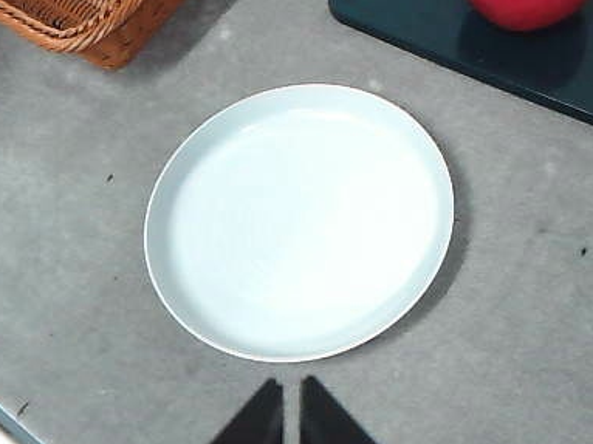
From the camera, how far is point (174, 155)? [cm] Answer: 44.8 centimetres.
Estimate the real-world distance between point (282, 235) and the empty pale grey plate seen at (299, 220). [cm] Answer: 1.4 centimetres.
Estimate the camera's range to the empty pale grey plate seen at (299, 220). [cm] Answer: 42.2 centimetres.
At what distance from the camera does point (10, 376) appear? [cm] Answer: 41.7 centimetres.
